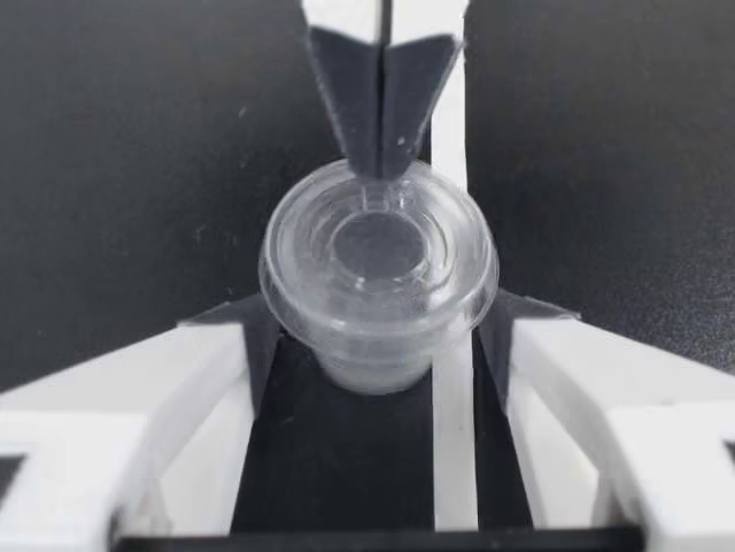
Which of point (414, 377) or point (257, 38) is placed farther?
point (257, 38)

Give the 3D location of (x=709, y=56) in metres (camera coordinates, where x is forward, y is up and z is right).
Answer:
(0.191, 0.056, 0.083)

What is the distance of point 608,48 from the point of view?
0.193m

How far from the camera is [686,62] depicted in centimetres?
19.1

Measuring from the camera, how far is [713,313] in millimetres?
163

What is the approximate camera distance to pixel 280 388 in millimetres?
156

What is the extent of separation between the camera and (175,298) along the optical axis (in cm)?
16.4

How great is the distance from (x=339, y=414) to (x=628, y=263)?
74mm

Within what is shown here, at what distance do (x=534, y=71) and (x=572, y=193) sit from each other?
0.037 m

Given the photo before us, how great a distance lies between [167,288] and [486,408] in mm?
76

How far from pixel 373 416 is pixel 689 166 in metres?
0.098

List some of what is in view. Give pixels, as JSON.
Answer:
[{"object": "round clear lid", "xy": [378, 246]}]

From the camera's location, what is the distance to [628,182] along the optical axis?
17.6 centimetres

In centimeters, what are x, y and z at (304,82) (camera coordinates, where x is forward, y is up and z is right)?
(18.8, 4.9, -2.2)

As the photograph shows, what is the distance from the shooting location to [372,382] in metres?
0.146

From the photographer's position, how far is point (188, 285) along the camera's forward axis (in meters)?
0.166
